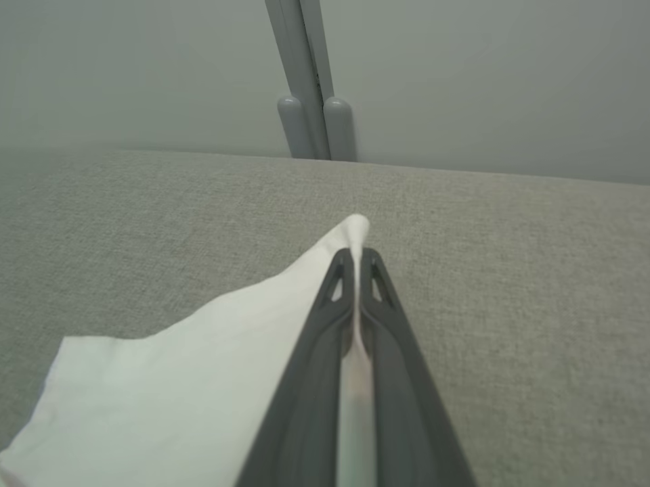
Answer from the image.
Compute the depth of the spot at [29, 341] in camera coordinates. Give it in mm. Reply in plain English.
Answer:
Approximately 157 millimetres.
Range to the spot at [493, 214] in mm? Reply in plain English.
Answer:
That's 181 millimetres.
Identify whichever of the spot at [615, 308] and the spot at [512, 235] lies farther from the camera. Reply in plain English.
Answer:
Farther: the spot at [512, 235]
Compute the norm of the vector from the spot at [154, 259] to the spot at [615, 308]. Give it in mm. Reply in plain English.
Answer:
It comes to 225 millimetres.
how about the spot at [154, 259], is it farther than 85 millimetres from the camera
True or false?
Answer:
True
